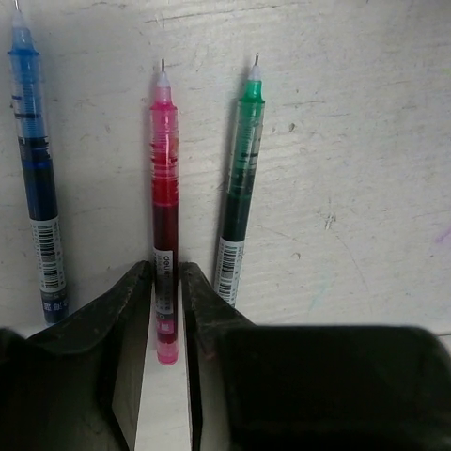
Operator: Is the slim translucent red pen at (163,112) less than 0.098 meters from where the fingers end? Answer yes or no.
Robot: Yes
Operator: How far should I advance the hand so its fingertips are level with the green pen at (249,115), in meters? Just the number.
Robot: 0.025
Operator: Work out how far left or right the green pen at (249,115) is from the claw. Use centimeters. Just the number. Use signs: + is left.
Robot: -2.9
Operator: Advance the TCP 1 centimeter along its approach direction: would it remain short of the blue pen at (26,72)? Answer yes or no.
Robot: Yes
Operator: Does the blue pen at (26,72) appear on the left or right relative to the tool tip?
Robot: left
